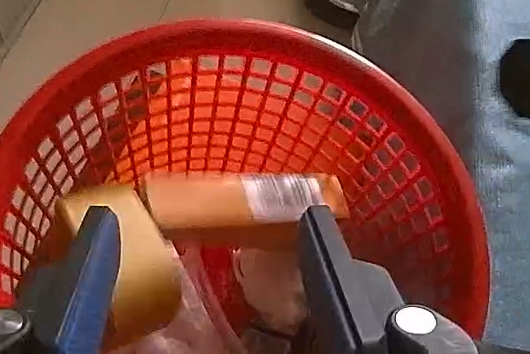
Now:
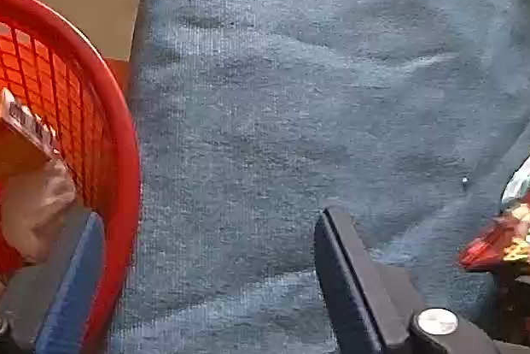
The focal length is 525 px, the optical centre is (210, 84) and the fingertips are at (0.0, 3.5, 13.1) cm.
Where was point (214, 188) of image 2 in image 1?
out of view
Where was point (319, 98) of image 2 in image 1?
out of view
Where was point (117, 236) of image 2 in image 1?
[471, 321]
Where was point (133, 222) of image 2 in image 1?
[484, 311]
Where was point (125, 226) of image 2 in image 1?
[479, 313]
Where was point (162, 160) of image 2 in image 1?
[500, 257]
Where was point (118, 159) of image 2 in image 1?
[466, 246]
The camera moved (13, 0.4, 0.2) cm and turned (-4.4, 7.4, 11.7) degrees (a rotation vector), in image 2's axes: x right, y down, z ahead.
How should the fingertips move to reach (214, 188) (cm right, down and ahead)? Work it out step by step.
Match in image 1: out of view, so can't triangulate
Depth: about 20.9 cm
Right of the camera = (x - centre x) * depth / focal length = (214 - 210) * 20.9 / 525 = 0.2 cm
Down from the camera = (y - centre y) * depth / focal length = (188 - 84) * 20.9 / 525 = 4.1 cm
Offset = (right, down, depth) - fingertips = (0.2, 4.1, 20.9) - (0.0, 3.5, 13.1) = (0.2, 0.6, 7.8) cm
Would closing now pinch that exact spot? no
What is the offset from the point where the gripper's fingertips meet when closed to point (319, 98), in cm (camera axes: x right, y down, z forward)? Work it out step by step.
Match in image 1: out of view, so can't triangulate
Depth: about 23.8 cm
Right of the camera = (x - centre x) * depth / focal length = (319 - 210) * 23.8 / 525 = 4.9 cm
Down from the camera = (y - centre y) * depth / focal length = (98 - 84) * 23.8 / 525 = 0.6 cm
Offset = (right, down, depth) - fingertips = (4.9, 0.6, 23.8) - (0.0, 3.5, 13.1) = (4.9, -2.9, 10.7) cm
Would closing now pinch that exact spot? no
